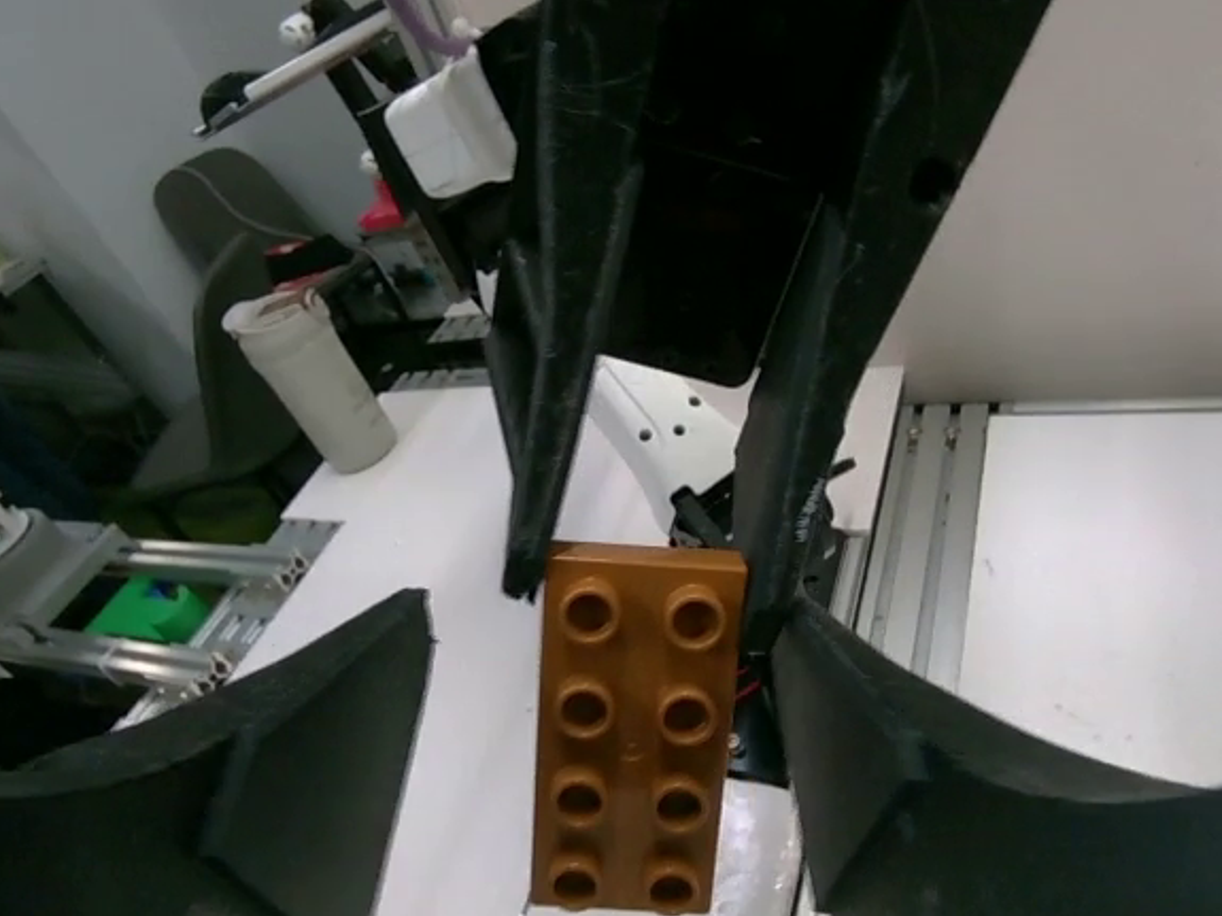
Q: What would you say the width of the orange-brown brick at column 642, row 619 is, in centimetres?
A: Approximately 3.0cm.
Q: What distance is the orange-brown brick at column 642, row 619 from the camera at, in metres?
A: That's 0.128m.
